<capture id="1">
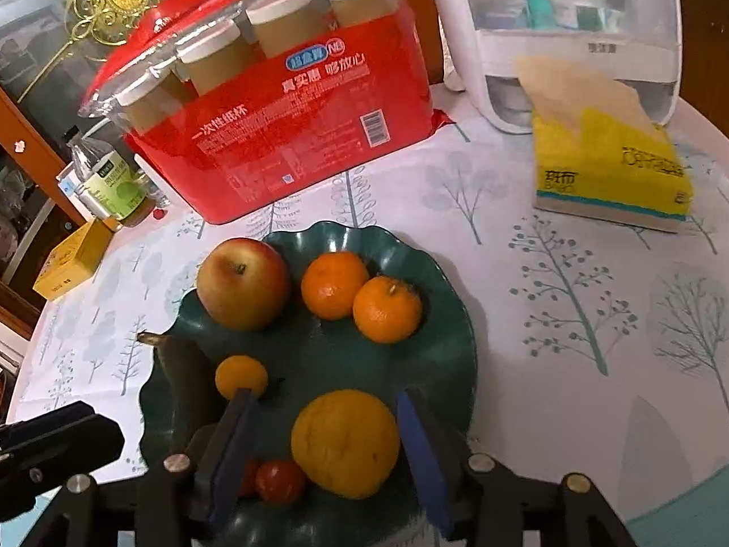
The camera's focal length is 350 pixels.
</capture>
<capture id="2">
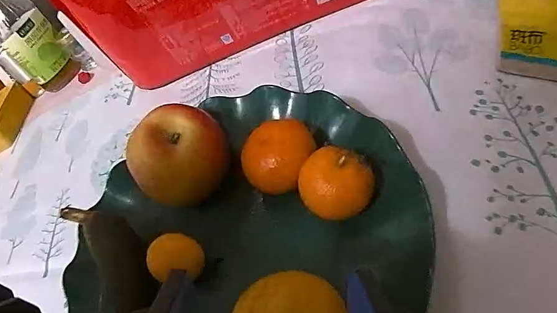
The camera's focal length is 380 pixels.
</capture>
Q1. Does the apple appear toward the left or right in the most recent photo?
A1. left

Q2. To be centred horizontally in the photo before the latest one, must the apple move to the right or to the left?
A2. right

